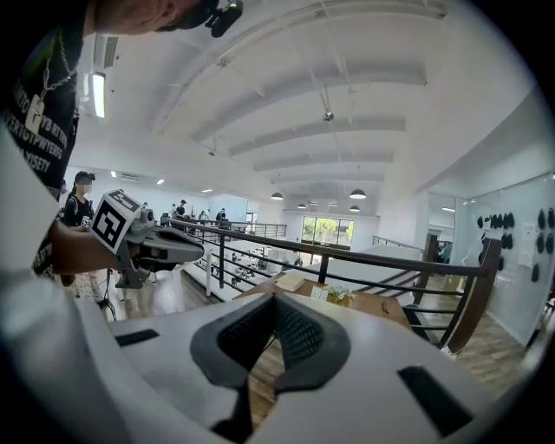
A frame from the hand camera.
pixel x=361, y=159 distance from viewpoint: 3.76m
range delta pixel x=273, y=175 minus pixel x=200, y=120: 3.54m
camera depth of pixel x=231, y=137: 3.66m
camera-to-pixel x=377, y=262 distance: 0.85m
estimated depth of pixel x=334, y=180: 5.47m
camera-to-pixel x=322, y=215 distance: 6.50m
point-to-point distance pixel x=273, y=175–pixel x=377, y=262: 6.04m
